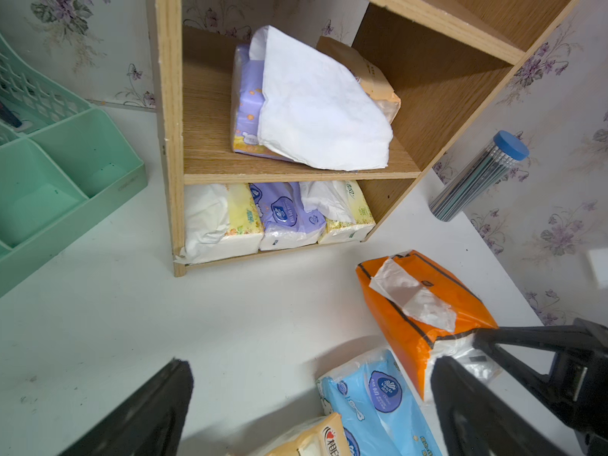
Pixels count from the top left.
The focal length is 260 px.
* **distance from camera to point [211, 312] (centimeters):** 32.8
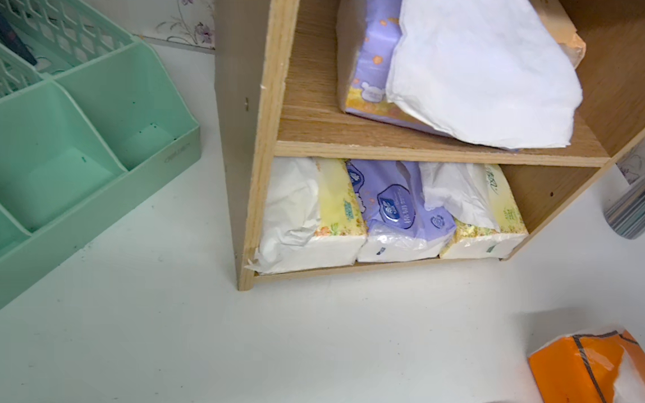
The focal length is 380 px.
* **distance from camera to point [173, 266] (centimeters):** 35.3
